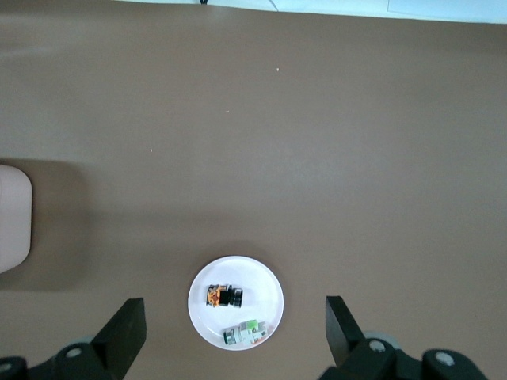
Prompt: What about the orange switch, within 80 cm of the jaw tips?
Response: Yes

